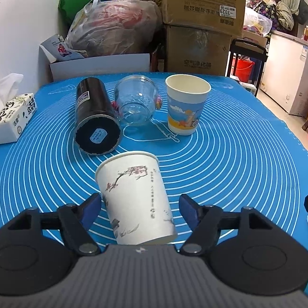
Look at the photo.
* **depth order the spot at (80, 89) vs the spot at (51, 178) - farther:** the spot at (80, 89)
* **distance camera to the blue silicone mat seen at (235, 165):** 24.7 cm
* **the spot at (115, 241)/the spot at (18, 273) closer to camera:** the spot at (18, 273)
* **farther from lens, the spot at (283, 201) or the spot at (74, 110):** the spot at (74, 110)
